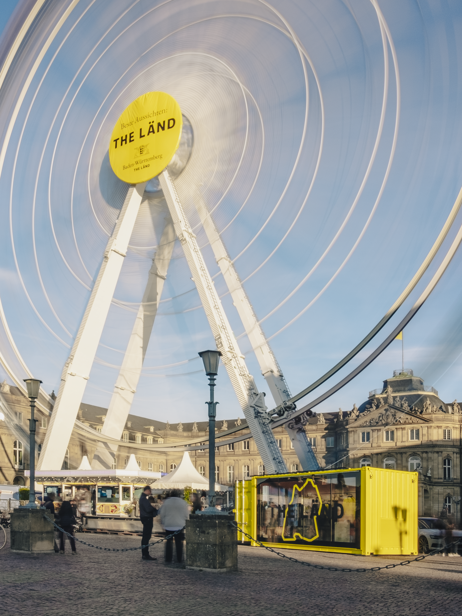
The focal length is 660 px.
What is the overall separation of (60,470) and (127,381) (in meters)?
4.60

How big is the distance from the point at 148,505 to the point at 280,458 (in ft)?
35.2

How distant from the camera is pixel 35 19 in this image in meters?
26.3

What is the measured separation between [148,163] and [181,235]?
3.59 metres

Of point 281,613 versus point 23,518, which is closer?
point 281,613

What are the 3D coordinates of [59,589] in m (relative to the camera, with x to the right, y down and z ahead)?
(-2.28, 3.74, 8.77)

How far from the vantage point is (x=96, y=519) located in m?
23.8

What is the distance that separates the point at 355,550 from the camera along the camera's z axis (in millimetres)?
14633

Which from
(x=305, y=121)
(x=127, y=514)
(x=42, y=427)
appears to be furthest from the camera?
(x=42, y=427)

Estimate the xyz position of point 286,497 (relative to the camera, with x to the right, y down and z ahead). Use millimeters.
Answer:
(1434, 4870, 16969)

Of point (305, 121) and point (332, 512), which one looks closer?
point (332, 512)

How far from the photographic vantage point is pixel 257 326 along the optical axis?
24906 millimetres

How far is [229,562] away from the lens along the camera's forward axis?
10828mm

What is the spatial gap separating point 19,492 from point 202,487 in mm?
11951

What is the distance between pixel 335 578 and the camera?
10.5 m

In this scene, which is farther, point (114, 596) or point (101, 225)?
point (101, 225)

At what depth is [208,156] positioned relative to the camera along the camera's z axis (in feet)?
85.5

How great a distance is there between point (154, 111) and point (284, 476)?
623 inches

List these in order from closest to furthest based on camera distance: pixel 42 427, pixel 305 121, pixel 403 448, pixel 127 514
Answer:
pixel 305 121
pixel 127 514
pixel 42 427
pixel 403 448

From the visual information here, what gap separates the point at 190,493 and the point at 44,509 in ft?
56.1

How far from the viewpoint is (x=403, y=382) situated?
260 ft

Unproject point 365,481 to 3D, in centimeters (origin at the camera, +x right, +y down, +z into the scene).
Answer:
(299, 386, 1468)

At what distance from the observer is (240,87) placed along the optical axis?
80.5ft
